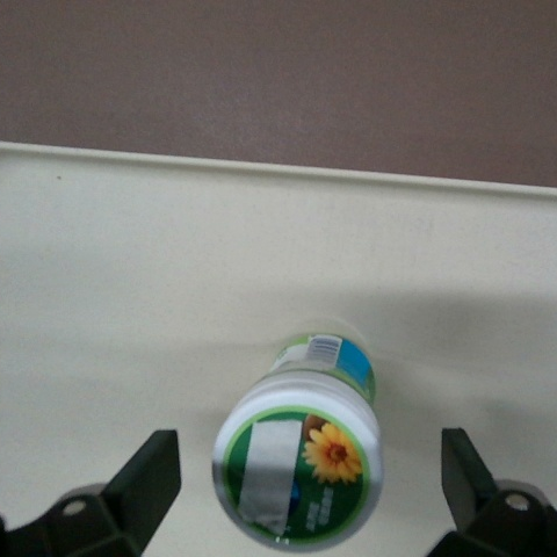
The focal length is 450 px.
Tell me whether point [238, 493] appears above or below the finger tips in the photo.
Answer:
below
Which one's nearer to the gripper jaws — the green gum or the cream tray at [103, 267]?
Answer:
the green gum
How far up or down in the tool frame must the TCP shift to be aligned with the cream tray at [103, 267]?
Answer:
up: 5.0 cm
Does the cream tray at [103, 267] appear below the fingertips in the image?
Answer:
no
